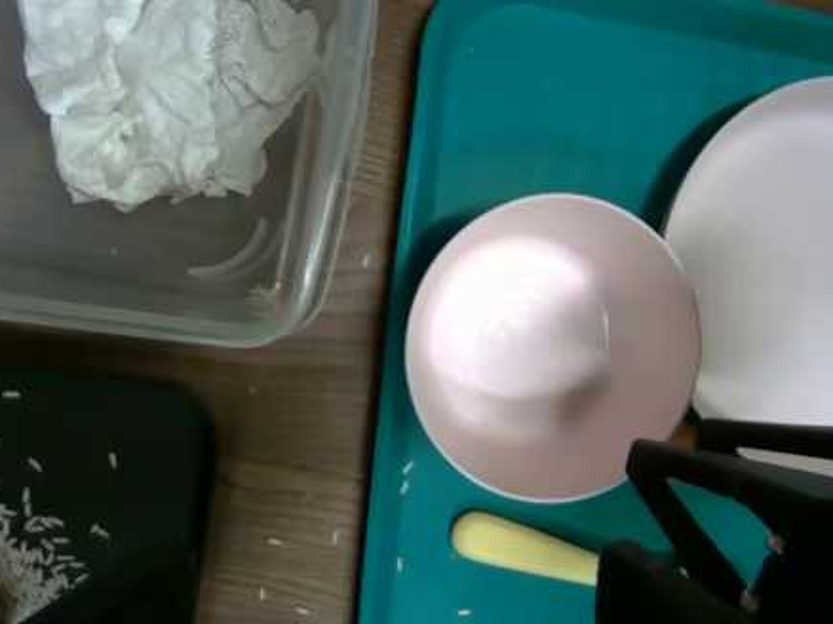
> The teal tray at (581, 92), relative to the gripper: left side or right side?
right
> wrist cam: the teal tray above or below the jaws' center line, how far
up: 52 mm
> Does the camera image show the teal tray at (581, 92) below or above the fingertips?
above
